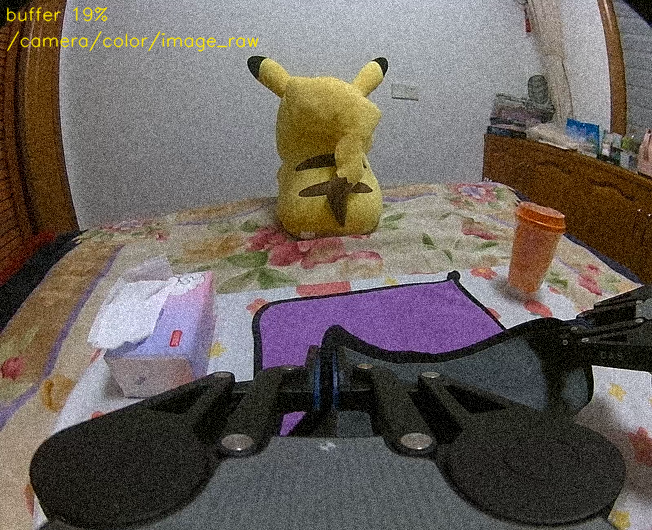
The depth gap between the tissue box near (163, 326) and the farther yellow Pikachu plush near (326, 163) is 33.3 centimetres.
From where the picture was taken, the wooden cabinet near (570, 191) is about 107.6 centimetres away.
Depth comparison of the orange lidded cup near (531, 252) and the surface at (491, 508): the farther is the orange lidded cup near (531, 252).
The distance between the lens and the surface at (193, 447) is 5.4 centimetres.
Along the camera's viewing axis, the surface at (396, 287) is 42.1 centimetres out.
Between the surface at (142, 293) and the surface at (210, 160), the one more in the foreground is the surface at (142, 293).
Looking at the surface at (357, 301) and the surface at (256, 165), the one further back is the surface at (256, 165).
